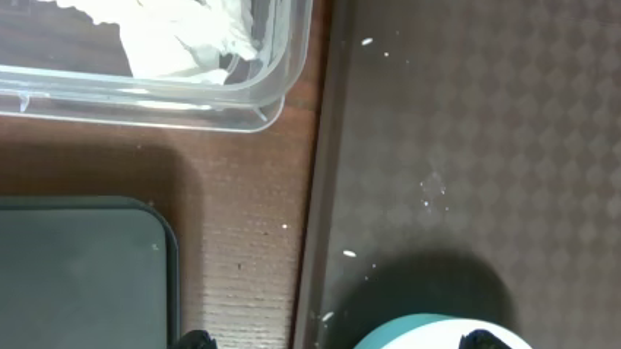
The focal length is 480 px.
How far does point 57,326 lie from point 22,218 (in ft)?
0.179

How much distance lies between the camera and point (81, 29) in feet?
0.762

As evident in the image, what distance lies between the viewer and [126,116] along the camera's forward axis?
0.776 feet

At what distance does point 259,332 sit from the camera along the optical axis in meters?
0.252

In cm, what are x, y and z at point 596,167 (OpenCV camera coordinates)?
(17.6, -0.5, 28.1)

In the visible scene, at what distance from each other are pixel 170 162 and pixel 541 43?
220 millimetres

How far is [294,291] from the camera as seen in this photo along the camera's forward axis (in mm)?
254

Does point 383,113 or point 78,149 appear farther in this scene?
point 383,113

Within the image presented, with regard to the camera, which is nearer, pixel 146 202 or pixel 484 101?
pixel 146 202

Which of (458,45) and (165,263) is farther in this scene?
(458,45)

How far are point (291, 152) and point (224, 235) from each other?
0.055 metres

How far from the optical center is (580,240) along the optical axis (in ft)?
0.919

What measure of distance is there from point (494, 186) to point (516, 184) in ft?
0.047

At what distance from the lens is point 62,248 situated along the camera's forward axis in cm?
23.3

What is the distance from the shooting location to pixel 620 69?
0.926ft

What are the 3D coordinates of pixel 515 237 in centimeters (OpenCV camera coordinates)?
(12.1, 3.7, 27.3)

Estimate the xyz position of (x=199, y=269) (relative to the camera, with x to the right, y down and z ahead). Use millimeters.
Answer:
(-57, 49, 246)

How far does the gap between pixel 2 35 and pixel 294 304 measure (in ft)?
0.628

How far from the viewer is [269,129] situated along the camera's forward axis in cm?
24.9

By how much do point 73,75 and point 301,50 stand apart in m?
0.110

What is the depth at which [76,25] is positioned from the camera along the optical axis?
23.2cm
